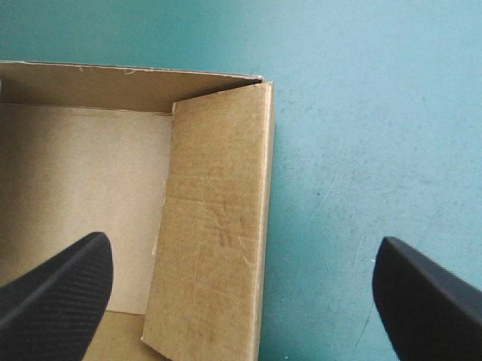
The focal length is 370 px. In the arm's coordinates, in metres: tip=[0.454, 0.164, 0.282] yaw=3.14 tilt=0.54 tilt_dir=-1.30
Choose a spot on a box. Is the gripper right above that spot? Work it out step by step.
Box: at (149, 157)
Going straight down, the gripper lands at: (265, 245)
Gap right in the image ≈ -0.112 m
Gap up in the image ≈ 0.067 m
Image right, in the arm's axes = (cos(yaw), sin(yaw)) = (cos(3.14), sin(3.14)) = (-1.000, 0.002)
Image up, in the arm's axes = (-sin(yaw), cos(yaw)) = (-0.002, -1.000)
Move = gap right × image right + gap up × image up = -0.112 × (-1.000, 0.002) + 0.067 × (-0.002, -1.000) = (0.112, -0.067) m
New position = tip + move = (0.454, 0.164) + (0.112, -0.067) = (0.566, 0.097) m
Distance to move = √(0.112² + (-0.067)²) = 0.131 m
Lined up (within 0.02 m)? 0.131 ≥ 0.02, so no
